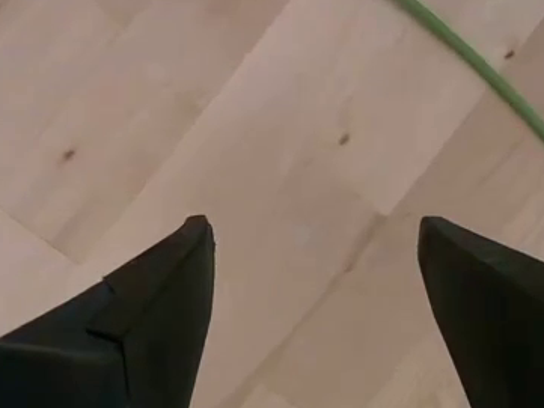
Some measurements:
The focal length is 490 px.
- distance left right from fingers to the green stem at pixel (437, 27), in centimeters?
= 6 to the right
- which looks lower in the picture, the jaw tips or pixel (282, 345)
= pixel (282, 345)
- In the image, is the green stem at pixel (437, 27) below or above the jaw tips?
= above
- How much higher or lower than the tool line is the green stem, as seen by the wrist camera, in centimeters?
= 4 up
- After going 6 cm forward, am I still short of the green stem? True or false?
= true
